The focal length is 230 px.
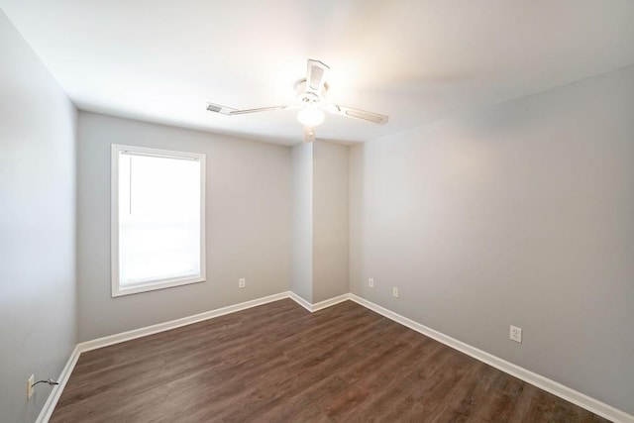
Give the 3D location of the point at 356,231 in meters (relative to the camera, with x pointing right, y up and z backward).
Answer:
(0.60, -0.31, -3.61)

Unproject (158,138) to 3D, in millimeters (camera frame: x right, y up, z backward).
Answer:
(-1838, 847, -2701)

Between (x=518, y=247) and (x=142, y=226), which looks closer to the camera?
(x=518, y=247)

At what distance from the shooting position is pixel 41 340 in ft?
5.05

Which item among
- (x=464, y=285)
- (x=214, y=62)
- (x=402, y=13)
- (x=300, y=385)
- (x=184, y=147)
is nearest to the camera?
(x=402, y=13)

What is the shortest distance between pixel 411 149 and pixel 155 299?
11.5 ft

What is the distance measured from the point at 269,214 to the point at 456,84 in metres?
2.72

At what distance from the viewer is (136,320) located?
259 cm

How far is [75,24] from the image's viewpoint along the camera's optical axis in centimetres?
123

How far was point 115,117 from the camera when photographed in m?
2.47

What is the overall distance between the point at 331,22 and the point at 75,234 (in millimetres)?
2890

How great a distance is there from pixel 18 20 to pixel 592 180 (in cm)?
367

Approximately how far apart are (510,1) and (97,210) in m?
3.56

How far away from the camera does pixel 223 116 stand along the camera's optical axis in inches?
96.7

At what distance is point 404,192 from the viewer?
9.64 feet

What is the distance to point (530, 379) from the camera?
1.95 metres

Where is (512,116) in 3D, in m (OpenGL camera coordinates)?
(1.73, 0.84, -2.06)

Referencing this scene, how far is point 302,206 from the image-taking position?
347 cm

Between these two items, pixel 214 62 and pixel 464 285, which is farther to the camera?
pixel 464 285

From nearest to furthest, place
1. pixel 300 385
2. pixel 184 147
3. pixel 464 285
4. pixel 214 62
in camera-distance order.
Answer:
pixel 214 62 < pixel 300 385 < pixel 464 285 < pixel 184 147

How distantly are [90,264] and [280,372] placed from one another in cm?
220

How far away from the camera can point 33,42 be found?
136 centimetres

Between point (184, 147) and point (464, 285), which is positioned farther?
point (184, 147)
